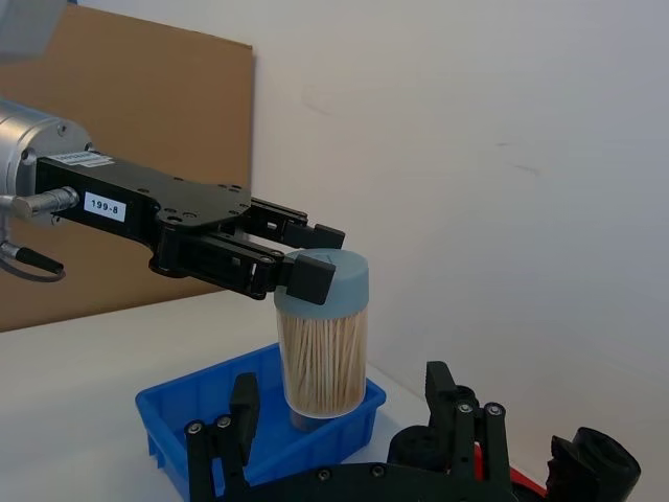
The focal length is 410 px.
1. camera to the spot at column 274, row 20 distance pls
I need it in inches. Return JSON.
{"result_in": 29.4}
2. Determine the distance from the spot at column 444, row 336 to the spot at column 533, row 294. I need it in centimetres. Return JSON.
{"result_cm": 14.2}
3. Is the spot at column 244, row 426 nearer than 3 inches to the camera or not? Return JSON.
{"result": false}
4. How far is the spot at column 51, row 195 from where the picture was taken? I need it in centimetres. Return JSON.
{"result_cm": 18.5}
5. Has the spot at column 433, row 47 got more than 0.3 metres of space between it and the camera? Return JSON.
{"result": true}
